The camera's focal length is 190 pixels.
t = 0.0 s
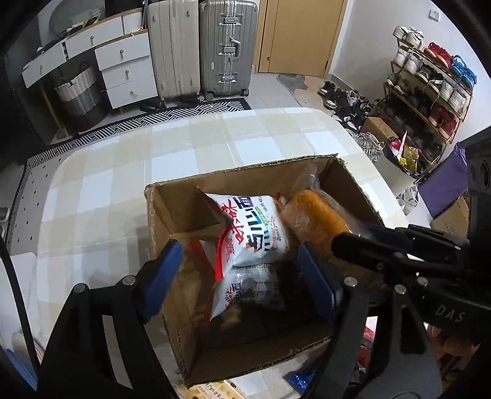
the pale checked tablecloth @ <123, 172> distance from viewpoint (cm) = 29.6
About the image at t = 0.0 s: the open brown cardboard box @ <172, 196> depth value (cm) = 17.8
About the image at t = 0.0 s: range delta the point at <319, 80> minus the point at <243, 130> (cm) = 163.4
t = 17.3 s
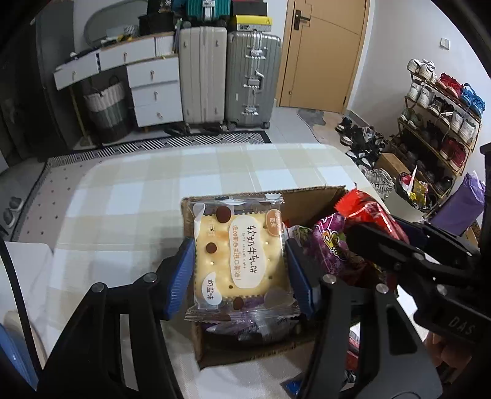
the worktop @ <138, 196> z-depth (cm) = 35.4
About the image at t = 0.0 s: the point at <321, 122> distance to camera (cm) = 43.7
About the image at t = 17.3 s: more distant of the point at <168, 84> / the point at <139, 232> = point at <168, 84>
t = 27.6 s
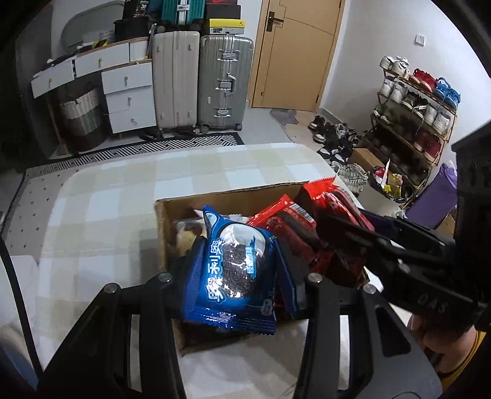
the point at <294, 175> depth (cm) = 47.9
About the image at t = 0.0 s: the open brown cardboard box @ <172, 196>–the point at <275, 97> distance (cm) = 167.7
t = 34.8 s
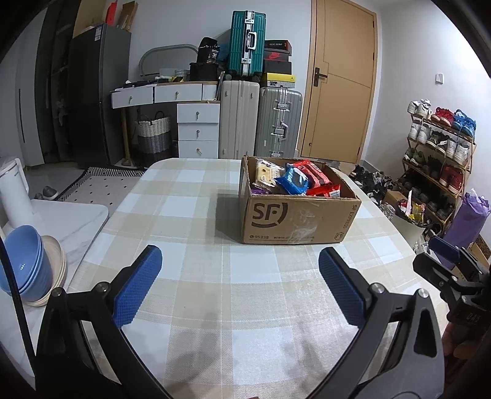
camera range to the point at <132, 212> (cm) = 40.3
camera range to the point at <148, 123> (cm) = 160.4
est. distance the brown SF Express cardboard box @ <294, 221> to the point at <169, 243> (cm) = 24.1
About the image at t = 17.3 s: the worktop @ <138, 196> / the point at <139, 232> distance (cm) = 9.0
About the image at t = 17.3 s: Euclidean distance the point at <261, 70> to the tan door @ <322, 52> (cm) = 112.2
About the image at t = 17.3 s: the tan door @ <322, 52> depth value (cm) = 156.5
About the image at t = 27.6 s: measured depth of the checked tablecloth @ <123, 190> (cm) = 36.7
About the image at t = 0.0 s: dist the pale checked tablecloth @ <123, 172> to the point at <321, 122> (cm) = 47.3
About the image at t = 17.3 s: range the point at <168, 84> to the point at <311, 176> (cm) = 127.8
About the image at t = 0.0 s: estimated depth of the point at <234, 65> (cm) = 116.1
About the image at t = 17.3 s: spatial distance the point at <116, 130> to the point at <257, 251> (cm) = 178.2
